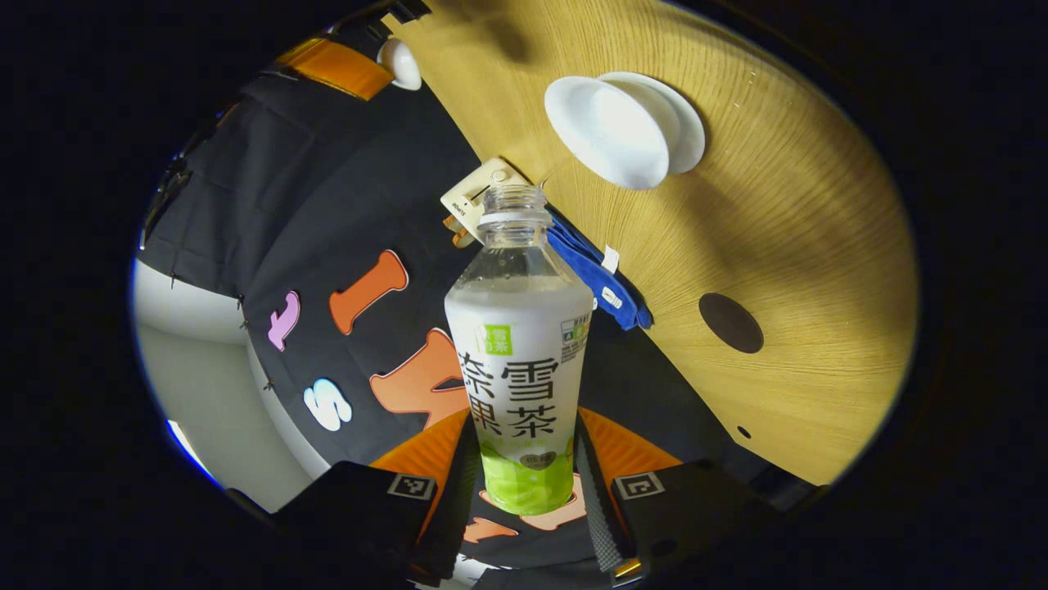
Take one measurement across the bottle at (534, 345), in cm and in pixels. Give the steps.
Physical span ≈ 4.9 cm
Edges: (460, 363), (587, 334)
Span in pixels = sqrt((587 - 460)^2 + (363 - 334)^2) = 130 px
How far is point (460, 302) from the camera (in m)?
0.086
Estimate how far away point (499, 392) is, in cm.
9.1
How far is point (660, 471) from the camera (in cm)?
6.5
